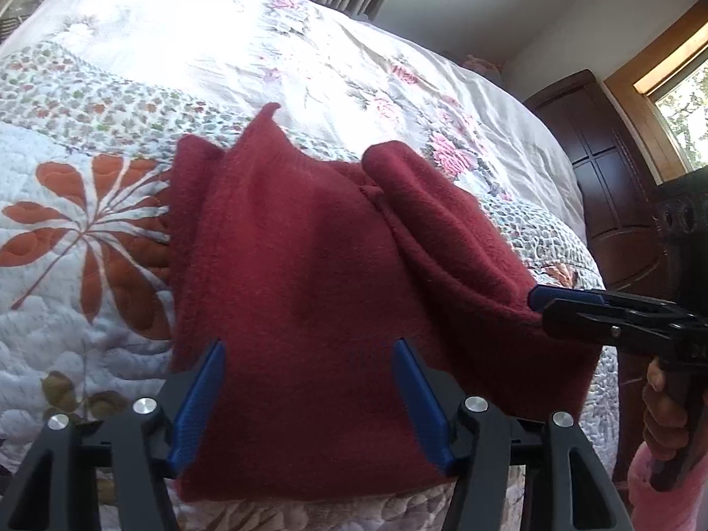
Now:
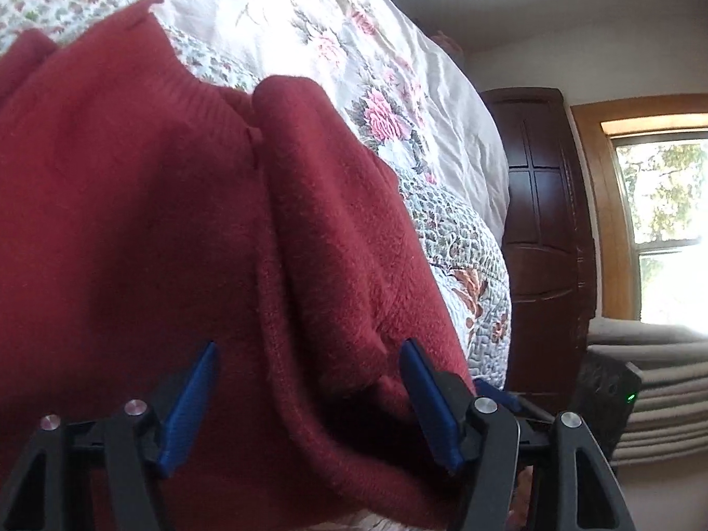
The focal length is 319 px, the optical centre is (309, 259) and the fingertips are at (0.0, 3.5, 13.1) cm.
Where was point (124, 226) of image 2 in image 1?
[310, 256]
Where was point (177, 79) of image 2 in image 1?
[303, 160]
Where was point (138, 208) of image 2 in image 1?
[316, 244]
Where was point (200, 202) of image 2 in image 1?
[353, 237]
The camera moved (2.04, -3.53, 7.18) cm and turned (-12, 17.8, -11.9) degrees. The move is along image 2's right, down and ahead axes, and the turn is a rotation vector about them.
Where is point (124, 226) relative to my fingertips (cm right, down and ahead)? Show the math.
Same point in image 1: (310, 256)
Lens distortion: too large to triangulate
Estimated depth ~ 11.5 cm
Right of the camera ~ -7.6 cm
Down from the camera ~ -1.3 cm
From the fingertips = (right, down, depth) - fingertips = (-7.6, -1.3, 11.5) - (0.0, 3.5, 13.1) = (-7.6, -4.8, -1.6) cm
Between the fingers? no
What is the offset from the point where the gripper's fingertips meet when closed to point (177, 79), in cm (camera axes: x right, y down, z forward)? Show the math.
Same point in image 1: (303, 160)
Lens distortion: too large to triangulate
Estimated depth ~ 15.7 cm
Right of the camera ~ -7.9 cm
Down from the camera ~ -10.8 cm
From the fingertips = (right, down, depth) - fingertips = (-7.9, -10.8, 15.7) - (0.0, 3.5, 13.1) = (-7.9, -14.3, 2.6) cm
Between the fingers? no
